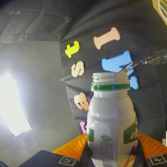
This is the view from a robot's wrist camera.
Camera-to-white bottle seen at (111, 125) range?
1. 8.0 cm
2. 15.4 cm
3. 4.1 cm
1
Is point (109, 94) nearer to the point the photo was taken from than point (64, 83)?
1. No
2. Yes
2
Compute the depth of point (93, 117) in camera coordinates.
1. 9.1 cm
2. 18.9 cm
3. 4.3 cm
1
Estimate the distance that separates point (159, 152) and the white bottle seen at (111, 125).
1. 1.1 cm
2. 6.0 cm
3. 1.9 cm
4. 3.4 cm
2
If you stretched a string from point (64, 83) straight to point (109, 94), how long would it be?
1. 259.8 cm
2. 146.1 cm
2
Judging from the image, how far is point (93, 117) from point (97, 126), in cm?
1.0 cm
